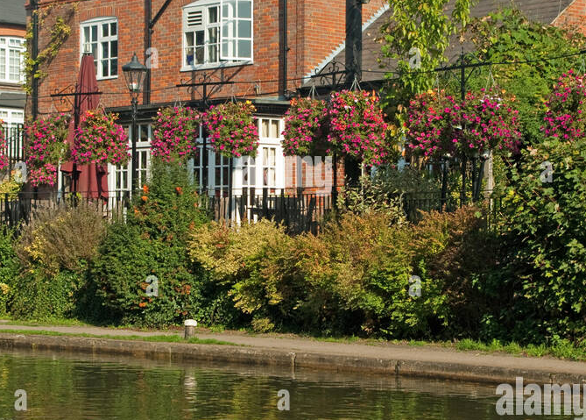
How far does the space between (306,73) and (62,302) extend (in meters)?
10.7

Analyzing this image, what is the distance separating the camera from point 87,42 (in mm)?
38474

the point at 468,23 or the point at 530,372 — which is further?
the point at 468,23

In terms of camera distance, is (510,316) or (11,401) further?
(510,316)

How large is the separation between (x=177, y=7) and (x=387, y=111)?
1270 centimetres

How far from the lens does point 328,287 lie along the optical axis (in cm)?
2074

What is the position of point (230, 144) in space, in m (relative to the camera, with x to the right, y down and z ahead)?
(-1.28, -1.36, 26.18)

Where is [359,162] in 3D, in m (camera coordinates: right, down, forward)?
(1.25, -0.89, 23.86)

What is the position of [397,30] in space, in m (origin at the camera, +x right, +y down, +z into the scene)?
(2.08, -3.58, 25.31)

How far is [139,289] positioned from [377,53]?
1220 cm

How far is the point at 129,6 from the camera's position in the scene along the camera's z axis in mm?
37080

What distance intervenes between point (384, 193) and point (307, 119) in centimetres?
210

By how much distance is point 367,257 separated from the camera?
20.5 metres

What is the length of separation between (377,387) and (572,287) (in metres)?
3.62

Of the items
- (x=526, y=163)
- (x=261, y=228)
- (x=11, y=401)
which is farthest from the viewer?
(x=261, y=228)

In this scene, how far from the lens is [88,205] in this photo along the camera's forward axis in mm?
25427

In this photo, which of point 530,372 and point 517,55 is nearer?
point 530,372

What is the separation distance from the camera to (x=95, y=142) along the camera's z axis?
27.6 metres

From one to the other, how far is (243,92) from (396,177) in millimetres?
11624

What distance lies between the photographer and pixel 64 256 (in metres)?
24.8

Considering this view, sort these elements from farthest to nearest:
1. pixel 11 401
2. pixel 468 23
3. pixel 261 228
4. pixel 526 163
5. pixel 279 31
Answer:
pixel 279 31 > pixel 468 23 > pixel 261 228 > pixel 526 163 > pixel 11 401

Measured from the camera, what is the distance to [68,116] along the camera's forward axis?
30.3 m

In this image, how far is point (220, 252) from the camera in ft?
74.9
